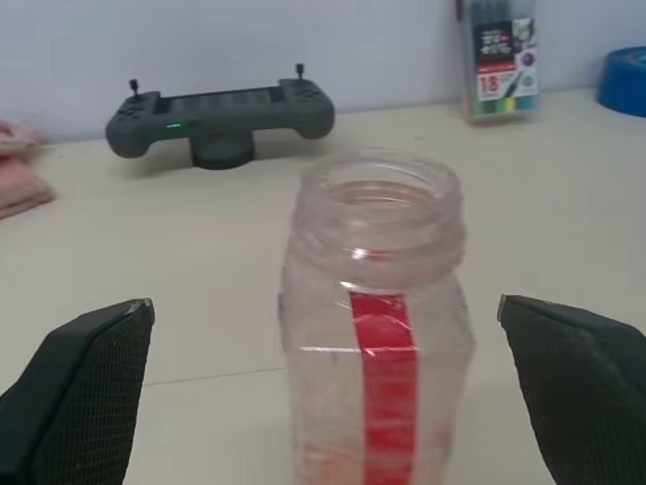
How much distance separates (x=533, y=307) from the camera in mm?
93

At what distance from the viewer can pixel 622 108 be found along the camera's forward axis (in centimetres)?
59.4

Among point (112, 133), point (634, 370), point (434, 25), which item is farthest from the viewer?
point (434, 25)

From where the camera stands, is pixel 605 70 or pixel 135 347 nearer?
pixel 135 347

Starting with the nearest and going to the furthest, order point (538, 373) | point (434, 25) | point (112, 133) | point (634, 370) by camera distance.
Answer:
point (634, 370)
point (538, 373)
point (112, 133)
point (434, 25)

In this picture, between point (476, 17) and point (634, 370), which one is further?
point (476, 17)

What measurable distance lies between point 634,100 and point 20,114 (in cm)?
65.8

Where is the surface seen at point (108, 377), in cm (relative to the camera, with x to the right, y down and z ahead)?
(-3.2, 2.0, 7.5)

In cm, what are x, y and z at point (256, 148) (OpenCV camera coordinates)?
(-6.9, -9.6, 54.2)

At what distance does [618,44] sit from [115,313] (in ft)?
2.39

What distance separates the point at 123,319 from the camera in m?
0.09

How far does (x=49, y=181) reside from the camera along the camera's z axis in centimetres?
49.6

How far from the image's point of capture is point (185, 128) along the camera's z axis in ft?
1.56

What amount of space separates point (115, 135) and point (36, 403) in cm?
44.2

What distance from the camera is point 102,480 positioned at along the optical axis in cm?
7.0

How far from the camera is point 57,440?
2.32 inches

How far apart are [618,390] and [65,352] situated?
2.89 inches

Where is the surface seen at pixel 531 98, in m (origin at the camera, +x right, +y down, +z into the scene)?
(0.217, -0.150, 0.569)

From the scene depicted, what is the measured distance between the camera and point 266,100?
19.84 inches

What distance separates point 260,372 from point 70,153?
410mm

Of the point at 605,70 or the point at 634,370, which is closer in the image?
the point at 634,370

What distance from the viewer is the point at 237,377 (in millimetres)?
263
